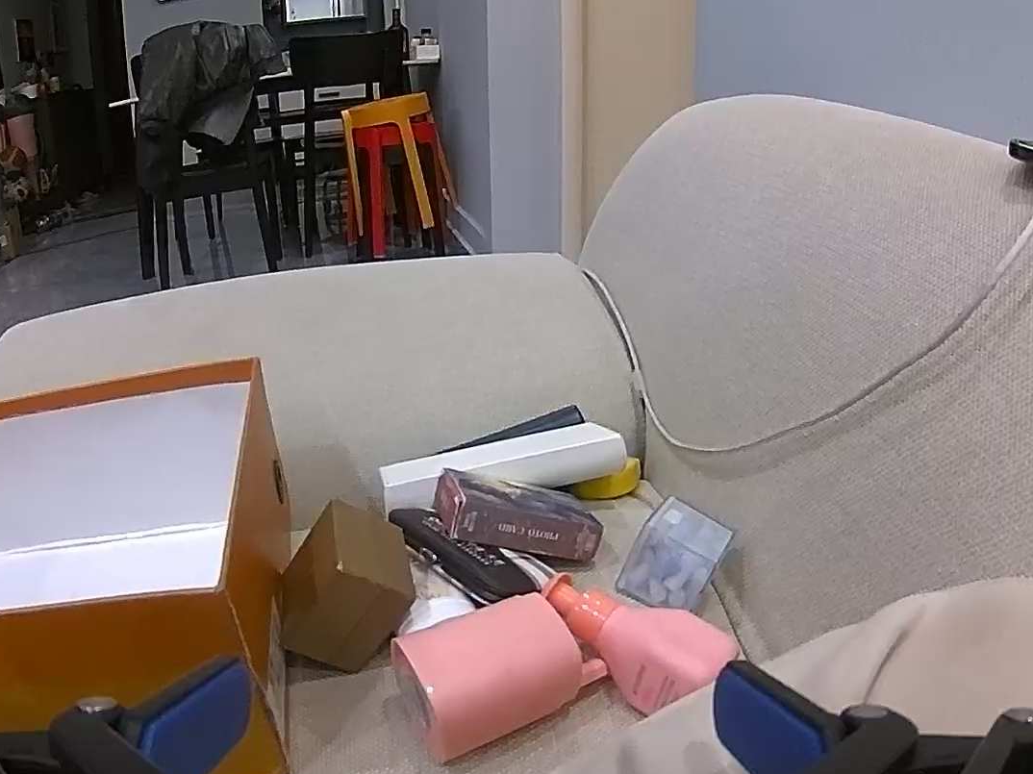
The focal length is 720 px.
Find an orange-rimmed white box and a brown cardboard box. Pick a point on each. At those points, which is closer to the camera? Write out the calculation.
Orange-rimmed white box: pixel (65, 545), depth ≈ 40.6 cm
Brown cardboard box: pixel (349, 589), depth ≈ 30.9 cm
Depths: 30.9 < 40.6
Closer: brown cardboard box
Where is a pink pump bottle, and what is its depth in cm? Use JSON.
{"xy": [659, 654], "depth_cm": 29.7}
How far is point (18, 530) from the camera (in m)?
0.393
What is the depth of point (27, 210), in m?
3.491
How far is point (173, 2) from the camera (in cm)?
331.4
